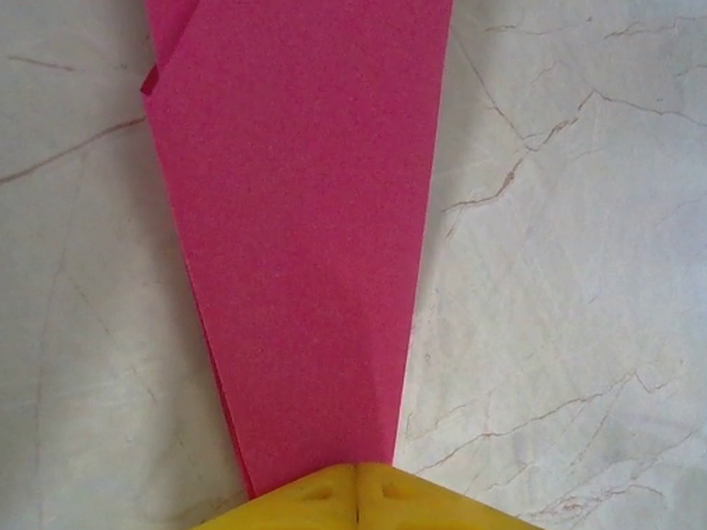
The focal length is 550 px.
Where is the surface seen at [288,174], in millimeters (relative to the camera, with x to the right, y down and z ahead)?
(-9, -13, 79)

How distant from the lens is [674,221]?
0.611 feet

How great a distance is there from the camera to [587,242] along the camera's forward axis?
147 mm

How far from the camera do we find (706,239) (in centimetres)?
20.8

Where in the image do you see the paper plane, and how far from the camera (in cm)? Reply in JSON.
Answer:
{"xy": [310, 230], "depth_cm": 8.2}

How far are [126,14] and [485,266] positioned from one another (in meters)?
0.081

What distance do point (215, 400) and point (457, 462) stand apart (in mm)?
60

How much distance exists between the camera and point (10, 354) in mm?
61

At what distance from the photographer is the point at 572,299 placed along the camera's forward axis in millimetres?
143

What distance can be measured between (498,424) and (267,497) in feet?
0.214

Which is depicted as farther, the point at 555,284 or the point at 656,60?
the point at 656,60

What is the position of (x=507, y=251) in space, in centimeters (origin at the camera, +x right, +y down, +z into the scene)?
(3.4, -0.3, 12.3)

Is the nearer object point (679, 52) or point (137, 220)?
point (137, 220)

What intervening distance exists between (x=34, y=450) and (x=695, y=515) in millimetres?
247

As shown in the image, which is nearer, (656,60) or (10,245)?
(10,245)

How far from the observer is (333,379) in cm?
8.7

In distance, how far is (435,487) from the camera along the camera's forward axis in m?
0.079

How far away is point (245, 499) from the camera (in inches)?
3.20
